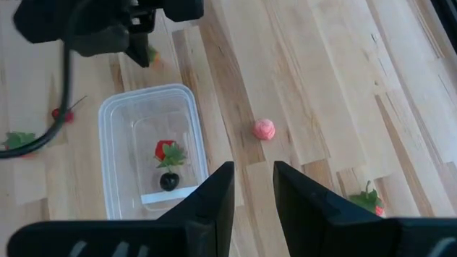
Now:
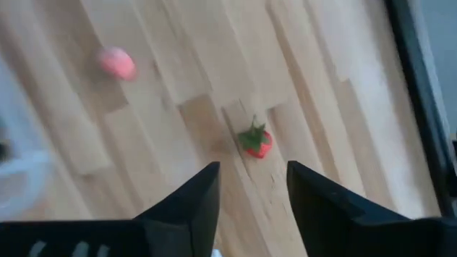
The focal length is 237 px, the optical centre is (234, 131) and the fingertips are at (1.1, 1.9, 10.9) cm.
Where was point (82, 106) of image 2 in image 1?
[232, 157]
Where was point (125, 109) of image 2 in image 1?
[262, 163]
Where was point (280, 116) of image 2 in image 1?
[386, 186]
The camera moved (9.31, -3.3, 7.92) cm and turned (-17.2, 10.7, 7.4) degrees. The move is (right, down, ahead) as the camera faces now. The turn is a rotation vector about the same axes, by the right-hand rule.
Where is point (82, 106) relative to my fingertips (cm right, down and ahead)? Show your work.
Same point in image 1: (232, 157)
Lens distortion: small
With the camera's turn undone = (232, 157) rotated by (17.2, -10.7, -7.4) degrees = (185, 88)
Shift in x = 185 - 82 = 103 px
Pixels from centre = 185 - 234 = -49 px
Depth = (focal length · move right - pixels from centre · move ahead) / shift = (237 · 9.31 - (-49) · 7.92) / 103 = (2206.47 - (-388.08)) / 103 = 2594.55 / 103 = 25.2 cm
Right of the camera ≈ -16.4 cm
Down from the camera ≈ -2.8 cm
Offset = (right, down, depth) - fingertips = (-16.4, -2.8, 25.2) - (1.1, 1.9, 10.9) = (-17.5, -4.7, 14.3) cm
Between the fingers? no
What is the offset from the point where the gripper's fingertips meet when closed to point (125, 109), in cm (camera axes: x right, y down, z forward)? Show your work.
Same point in image 1: (262, 163)
Lens distortion: small
With the camera's turn undone = (262, 163) rotated by (17.2, -10.7, -7.4) degrees = (217, 90)
Shift in x = 217 - 125 = 92 px
Pixels from centre = 217 - 234 = -17 px
Depth = (focal length · move right - pixels from centre · move ahead) / shift = (237 · 9.31 - (-17) · 7.92) / 92 = (2206.47 - (-134.64)) / 92 = 2341.11 / 92 = 25.4 cm
Right of the camera = (x - centre x) · depth / focal length = (125 - 234) · 25.4 / 237 = -11.7 cm
Down from the camera = (y - centre y) · depth / focal length = (109 - 131) · 25.4 / 237 = -2.4 cm
Offset = (right, down, depth) - fingertips = (-11.7, -2.4, 25.4) - (1.1, 1.9, 10.9) = (-12.8, -4.3, 14.5) cm
Between the fingers? no
